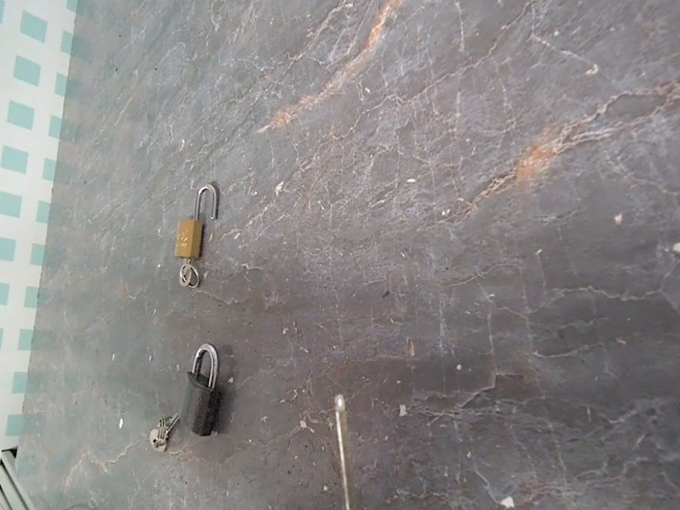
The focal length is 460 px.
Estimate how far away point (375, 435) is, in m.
0.204
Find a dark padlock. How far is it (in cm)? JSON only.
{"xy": [201, 393], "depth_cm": 28.8}
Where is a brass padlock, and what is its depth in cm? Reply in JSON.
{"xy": [191, 227], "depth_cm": 32.2}
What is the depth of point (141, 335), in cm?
38.4
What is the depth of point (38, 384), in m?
0.585
